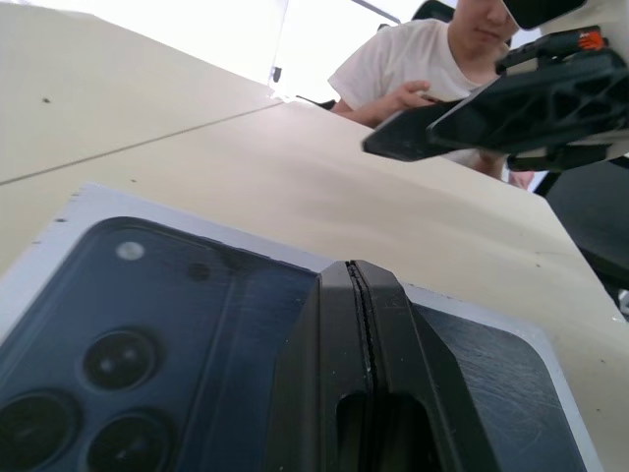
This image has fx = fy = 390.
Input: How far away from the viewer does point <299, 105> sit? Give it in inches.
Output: About 26.7 inches from the camera.
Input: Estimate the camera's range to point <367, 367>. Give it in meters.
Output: I'd say 0.061 meters.
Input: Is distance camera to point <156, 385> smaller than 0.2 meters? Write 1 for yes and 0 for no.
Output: 1
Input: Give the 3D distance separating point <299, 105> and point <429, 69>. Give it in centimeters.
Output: I get 38.4 centimeters.
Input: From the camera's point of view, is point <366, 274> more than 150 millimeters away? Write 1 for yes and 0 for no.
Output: 0
